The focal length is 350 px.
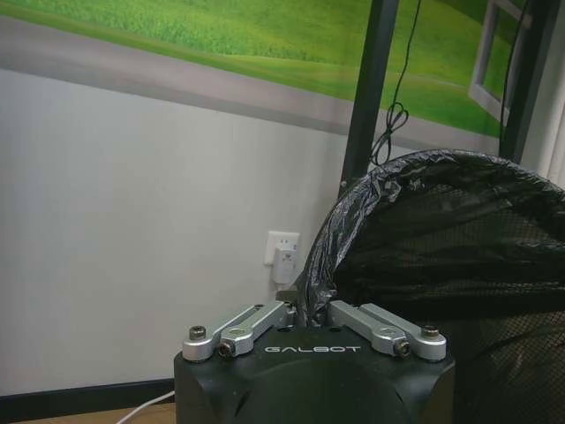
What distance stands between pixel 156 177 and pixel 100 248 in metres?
0.185

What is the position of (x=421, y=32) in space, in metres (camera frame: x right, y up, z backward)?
(0.355, 0.481, -0.895)

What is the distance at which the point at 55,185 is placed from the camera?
65.2 centimetres

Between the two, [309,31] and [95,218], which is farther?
[309,31]

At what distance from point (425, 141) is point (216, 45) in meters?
0.612

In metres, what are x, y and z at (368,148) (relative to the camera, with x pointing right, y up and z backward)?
(0.176, 0.143, -0.728)

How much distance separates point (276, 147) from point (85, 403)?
700 mm

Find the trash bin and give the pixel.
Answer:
(459, 256)

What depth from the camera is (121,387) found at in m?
0.770

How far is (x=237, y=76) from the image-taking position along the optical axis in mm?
741

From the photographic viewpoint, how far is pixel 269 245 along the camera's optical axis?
842mm

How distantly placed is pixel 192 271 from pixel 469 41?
965 mm

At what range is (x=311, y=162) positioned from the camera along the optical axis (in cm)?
84.8

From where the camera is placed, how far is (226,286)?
82.6 cm

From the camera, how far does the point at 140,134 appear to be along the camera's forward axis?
0.692m

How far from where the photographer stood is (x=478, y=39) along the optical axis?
970 millimetres

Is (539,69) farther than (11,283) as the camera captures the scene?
Yes
